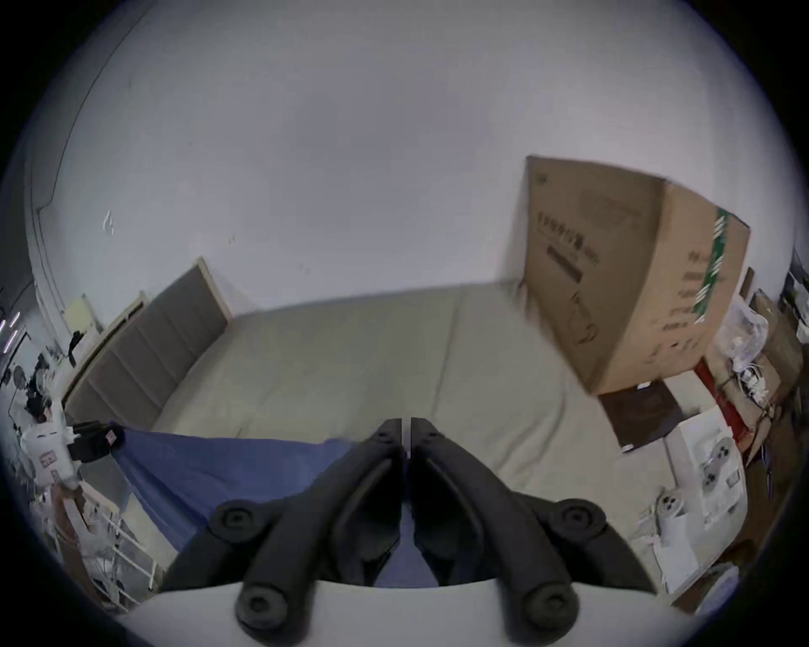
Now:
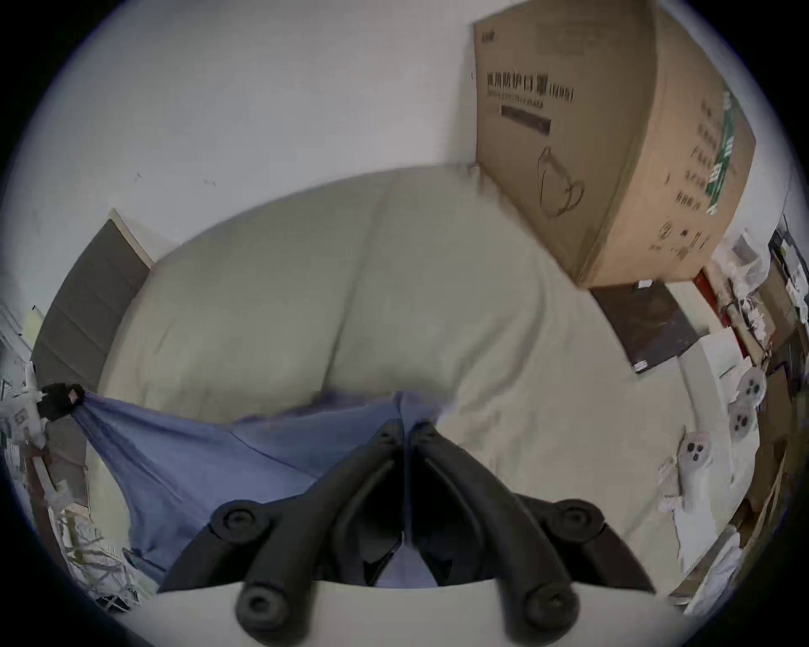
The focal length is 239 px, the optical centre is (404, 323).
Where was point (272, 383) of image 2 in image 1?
hidden
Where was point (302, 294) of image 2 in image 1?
[402, 391]
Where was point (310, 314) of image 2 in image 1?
[410, 407]
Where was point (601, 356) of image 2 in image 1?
[598, 442]
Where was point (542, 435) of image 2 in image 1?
[554, 489]
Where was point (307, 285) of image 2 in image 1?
[405, 385]
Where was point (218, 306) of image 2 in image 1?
[326, 385]
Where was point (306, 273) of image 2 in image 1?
[403, 375]
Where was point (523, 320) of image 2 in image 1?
[549, 420]
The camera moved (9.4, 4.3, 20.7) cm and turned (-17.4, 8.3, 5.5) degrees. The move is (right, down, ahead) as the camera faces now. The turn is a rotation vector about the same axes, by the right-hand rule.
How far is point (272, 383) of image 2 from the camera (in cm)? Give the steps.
In image 1: hidden, so can't triangulate
Depth by eye ≈ 29.6 cm
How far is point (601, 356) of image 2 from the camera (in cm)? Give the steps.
In image 1: (598, 442)
Lens distortion: too large to triangulate
Depth by eye ≈ 26.1 cm
